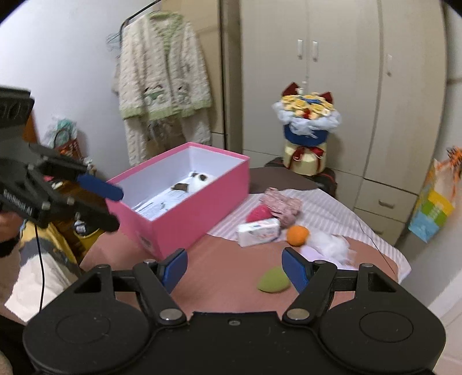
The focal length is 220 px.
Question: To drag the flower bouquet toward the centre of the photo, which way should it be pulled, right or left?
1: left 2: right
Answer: 1: left

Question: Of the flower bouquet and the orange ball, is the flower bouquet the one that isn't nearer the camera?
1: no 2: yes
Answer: 2: yes

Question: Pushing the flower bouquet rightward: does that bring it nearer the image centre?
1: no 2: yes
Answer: 1: no

